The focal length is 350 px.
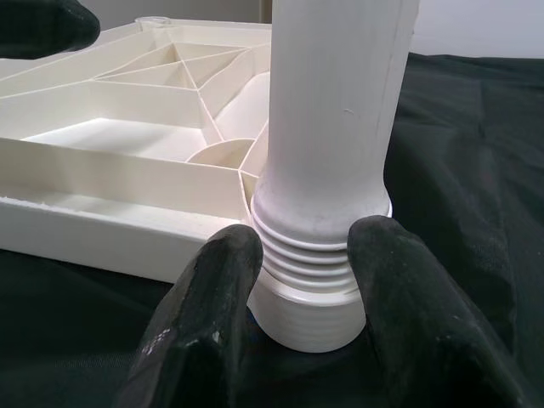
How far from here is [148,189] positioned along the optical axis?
0.562ft

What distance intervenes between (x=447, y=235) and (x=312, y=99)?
0.128m

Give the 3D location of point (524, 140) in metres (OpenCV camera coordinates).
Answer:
(0.223, -0.053, 0.304)

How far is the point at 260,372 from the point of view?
0.368 feet

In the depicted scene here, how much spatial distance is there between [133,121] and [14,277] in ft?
0.523

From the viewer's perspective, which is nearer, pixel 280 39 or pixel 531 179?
pixel 280 39

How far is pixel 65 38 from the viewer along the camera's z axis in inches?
5.21

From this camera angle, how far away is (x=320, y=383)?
0.109 meters

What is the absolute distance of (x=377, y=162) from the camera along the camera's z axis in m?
0.098

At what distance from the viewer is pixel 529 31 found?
436mm

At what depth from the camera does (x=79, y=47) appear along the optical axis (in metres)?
0.140

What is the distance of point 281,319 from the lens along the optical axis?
11.1cm

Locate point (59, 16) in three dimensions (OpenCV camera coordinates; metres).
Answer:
(-0.080, -0.068, 0.127)

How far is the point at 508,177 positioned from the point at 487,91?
270 mm

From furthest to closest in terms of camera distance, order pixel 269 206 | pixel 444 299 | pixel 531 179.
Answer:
pixel 531 179, pixel 269 206, pixel 444 299

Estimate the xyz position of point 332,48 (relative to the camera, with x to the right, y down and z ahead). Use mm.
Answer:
(13, -33, 76)

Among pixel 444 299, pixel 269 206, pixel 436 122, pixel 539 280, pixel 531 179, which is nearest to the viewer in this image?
pixel 444 299

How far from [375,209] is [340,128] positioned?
31 millimetres

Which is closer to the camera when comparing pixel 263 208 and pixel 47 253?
pixel 263 208

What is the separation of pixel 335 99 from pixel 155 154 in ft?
0.562

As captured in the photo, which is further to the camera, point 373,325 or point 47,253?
point 47,253

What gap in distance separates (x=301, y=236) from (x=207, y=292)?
4.5 centimetres

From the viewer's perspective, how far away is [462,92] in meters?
0.435
